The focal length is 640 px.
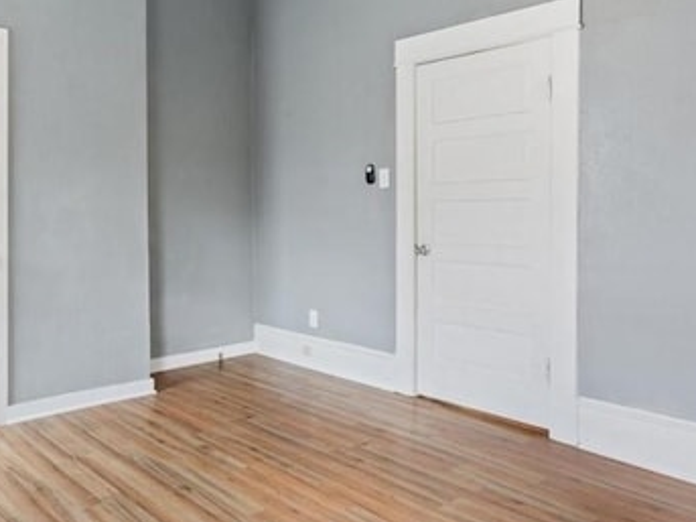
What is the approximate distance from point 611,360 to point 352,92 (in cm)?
236

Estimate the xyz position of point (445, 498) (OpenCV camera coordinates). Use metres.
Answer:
(0.39, 1.00, 2.93)

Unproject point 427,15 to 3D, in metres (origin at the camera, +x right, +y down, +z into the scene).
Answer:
(0.49, -1.57, 4.08)

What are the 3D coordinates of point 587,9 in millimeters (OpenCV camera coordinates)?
(1192, -1293, 3420)

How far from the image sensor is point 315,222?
488cm

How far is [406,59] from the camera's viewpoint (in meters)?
4.19

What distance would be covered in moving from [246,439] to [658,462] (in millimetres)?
1957

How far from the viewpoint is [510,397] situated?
3907 mm

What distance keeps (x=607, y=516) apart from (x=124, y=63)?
3509 millimetres

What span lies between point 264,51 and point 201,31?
57cm

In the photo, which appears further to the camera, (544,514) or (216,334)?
(216,334)

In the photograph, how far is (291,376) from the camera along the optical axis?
472 cm

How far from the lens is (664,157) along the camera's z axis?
3.28 meters

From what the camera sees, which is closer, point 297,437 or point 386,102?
point 297,437

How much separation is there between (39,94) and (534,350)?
3194 mm

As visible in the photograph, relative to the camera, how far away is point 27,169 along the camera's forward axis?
3456mm

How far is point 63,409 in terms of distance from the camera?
3695mm

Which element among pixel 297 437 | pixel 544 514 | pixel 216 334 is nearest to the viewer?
pixel 544 514

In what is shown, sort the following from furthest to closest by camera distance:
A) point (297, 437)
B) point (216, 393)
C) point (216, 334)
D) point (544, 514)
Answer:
point (216, 334) → point (216, 393) → point (297, 437) → point (544, 514)

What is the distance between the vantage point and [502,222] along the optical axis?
3861 millimetres

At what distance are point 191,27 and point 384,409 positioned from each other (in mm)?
3149

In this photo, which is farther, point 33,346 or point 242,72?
point 242,72

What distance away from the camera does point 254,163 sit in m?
5.30
